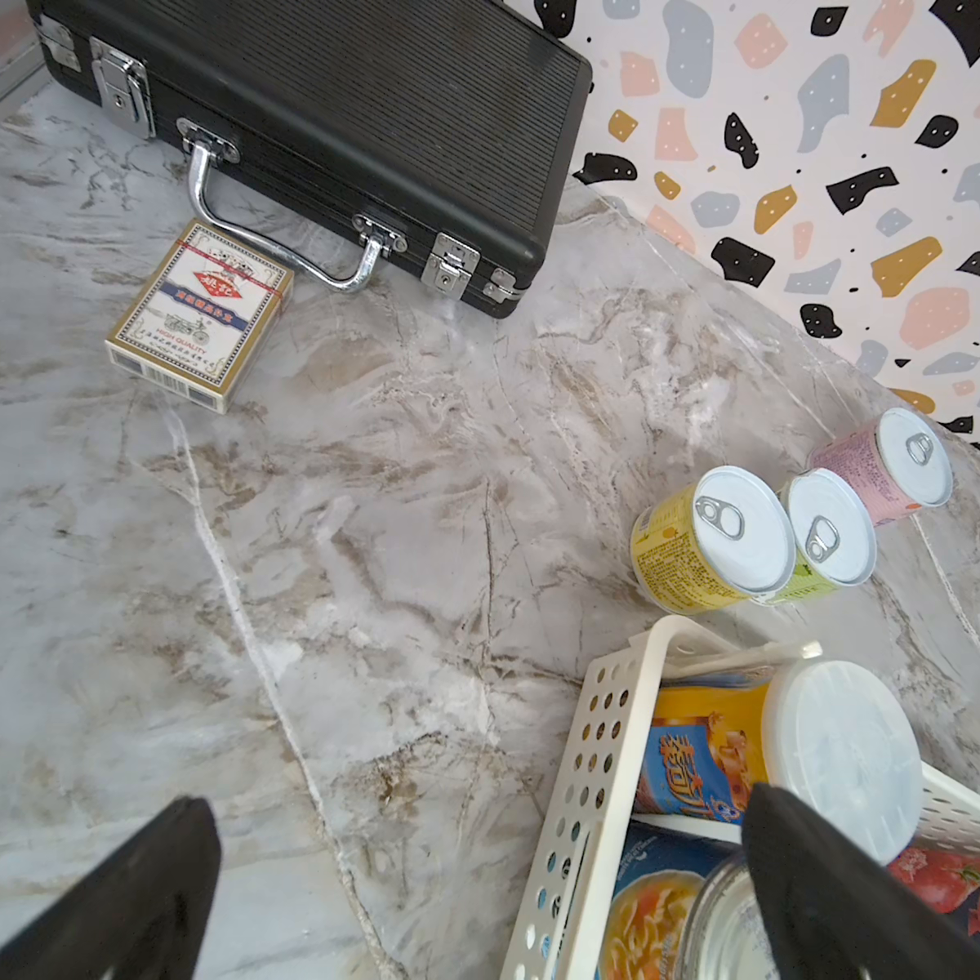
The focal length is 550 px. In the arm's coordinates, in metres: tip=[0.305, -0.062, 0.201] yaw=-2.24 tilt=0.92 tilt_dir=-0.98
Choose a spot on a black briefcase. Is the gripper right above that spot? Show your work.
Black briefcase: at (395, 113)
Going straight down, the gripper lands at: (328, 777)
Offset right in the image ≈ -0.004 m
Offset up in the image ≈ 0.336 m
Image right, in the arm's axes = (cos(yaw), sin(yaw)) = (cos(-2.24), sin(-2.24)) = (-0.620, -0.784)
Image up, in the arm's axes = (-sin(yaw), cos(yaw)) = (0.784, -0.620)
Move = offset right × image right + offset up × image up = -0.004 × (-0.620, -0.784) + 0.336 × (0.784, -0.620) = (0.266, -0.205) m
New position = tip + move = (0.305, -0.062) + (0.266, -0.205) = (0.571, -0.267) m
Length of the move = √(0.266² + (-0.205)²) = 0.336 m
Lined up (within 0.02 m)? 0.336 ≥ 0.02, so no
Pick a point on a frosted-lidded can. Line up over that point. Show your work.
Frosted-lidded can: at (891, 461)
Going straight down, the gripper lands at: (328, 777)
Offset right in the image ≈ 0.370 m
Offset up in the image ≈ 0.192 m
Image right, in the arm's axes = (cos(yaw), sin(yaw)) = (cos(-2.24), sin(-2.24)) = (-0.620, -0.784)
Image up, in the arm's axes = (-sin(yaw), cos(yaw)) = (0.784, -0.620)
Move = offset right × image right + offset up × image up = 0.370 × (-0.620, -0.784) + 0.192 × (0.784, -0.620) = (-0.079, -0.409) m
New position = tip + move = (0.305, -0.062) + (-0.079, -0.409) = (0.226, -0.471) m
Length of the move = √((-0.079)² + (-0.409)²) = 0.417 m
Lined up before moving (within 0.02 m)? 0.417 ≥ 0.02, so no
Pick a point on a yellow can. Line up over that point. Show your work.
Yellow can: at (716, 539)
Going straight down, the gripper lands at: (328, 777)
Offset right in the image ≈ 0.196 m
Offset up in the image ≈ 0.114 m
Image right, in the arm's axes = (cos(yaw), sin(yaw)) = (cos(-2.24), sin(-2.24)) = (-0.620, -0.784)
Image up, in the arm's axes = (-sin(yaw), cos(yaw)) = (0.784, -0.620)
Move = offset right × image right + offset up × image up = 0.196 × (-0.620, -0.784) + 0.114 × (0.784, -0.620) = (-0.032, -0.224) m
New position = tip + move = (0.305, -0.062) + (-0.032, -0.224) = (0.273, -0.286) m
Length of the move = √((-0.032)² + (-0.224)²) = 0.226 m
Lined up before moving (within 0.02 m)? 0.226 ≥ 0.02, so no
